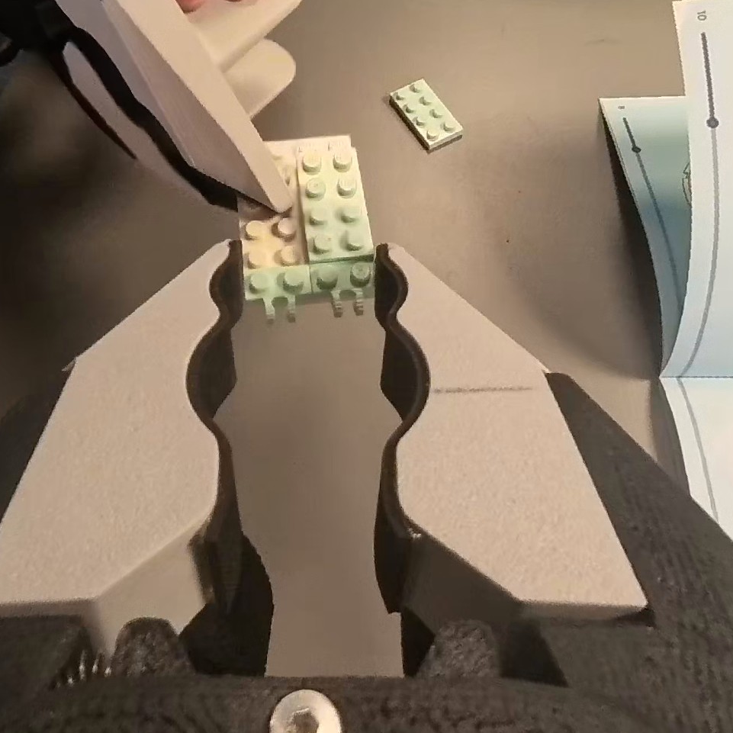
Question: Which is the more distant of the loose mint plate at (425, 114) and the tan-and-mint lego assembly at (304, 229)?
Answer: loose mint plate

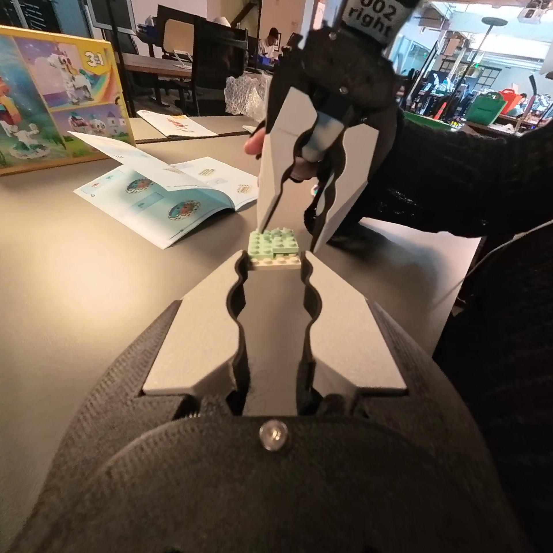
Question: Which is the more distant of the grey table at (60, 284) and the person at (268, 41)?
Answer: person

